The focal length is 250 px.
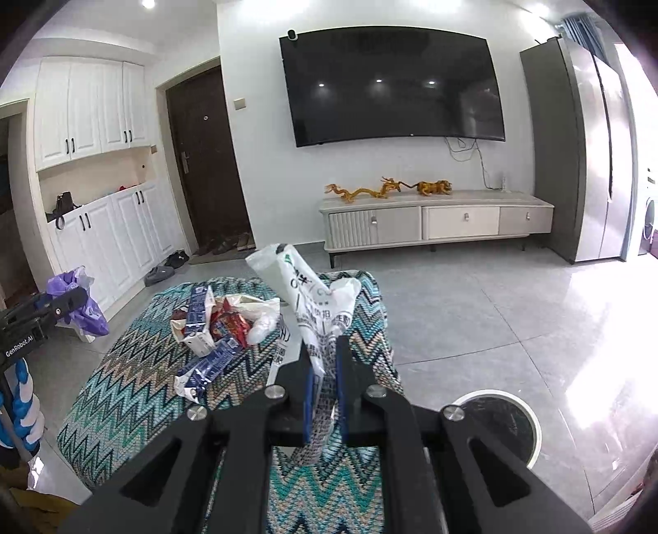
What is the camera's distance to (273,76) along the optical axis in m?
1.340

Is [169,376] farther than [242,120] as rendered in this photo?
No

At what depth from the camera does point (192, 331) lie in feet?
1.183

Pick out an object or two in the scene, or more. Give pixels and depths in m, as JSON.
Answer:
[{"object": "zigzag-covered bench", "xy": [135, 390], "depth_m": 0.319}, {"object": "printed white bag", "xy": [313, 303], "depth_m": 0.124}, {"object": "round bin", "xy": [505, 419], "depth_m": 0.404}]

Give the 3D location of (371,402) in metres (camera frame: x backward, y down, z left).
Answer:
(-0.076, 0.042, -0.015)

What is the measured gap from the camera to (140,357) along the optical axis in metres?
0.395

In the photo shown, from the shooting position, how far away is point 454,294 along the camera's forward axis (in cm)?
122.5

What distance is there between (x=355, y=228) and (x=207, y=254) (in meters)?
1.631

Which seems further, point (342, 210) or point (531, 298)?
point (342, 210)

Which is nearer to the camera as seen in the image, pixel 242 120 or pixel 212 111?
pixel 242 120

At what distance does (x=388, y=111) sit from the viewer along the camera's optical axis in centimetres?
137.3

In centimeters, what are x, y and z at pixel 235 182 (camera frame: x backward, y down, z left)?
(-231.5, -94.9, 91.1)

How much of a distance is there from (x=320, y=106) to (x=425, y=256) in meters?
1.246

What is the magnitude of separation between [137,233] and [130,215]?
0.629 feet

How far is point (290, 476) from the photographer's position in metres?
0.205

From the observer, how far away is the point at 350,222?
1531 millimetres

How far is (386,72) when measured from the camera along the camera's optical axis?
122.6 cm

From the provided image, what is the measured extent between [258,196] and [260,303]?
1.544 metres
